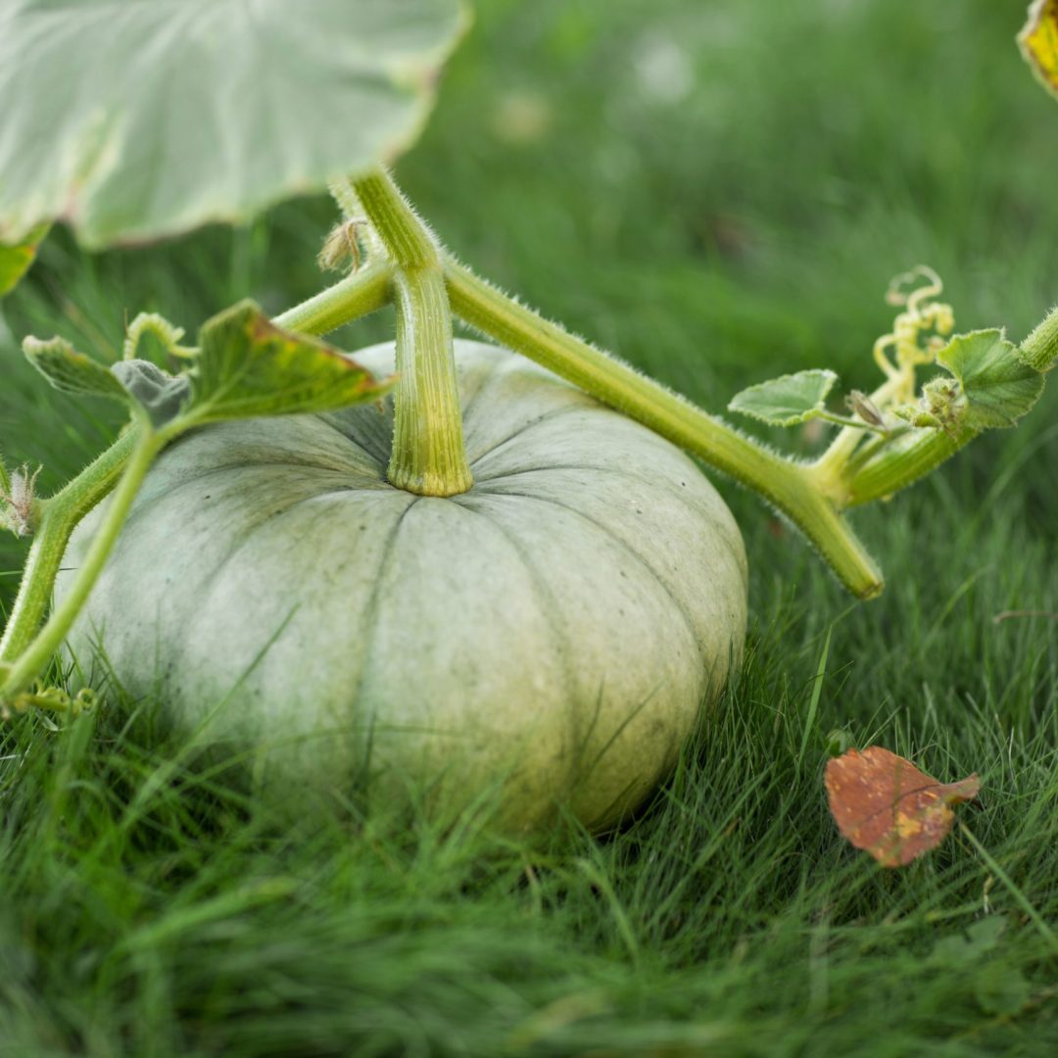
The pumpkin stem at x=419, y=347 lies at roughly 702 mm from the camera.
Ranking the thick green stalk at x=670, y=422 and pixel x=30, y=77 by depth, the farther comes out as the thick green stalk at x=670, y=422.
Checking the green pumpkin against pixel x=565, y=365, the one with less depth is the green pumpkin.
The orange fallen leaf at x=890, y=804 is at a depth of 679 mm.
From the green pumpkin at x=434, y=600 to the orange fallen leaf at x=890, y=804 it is 175 mm.
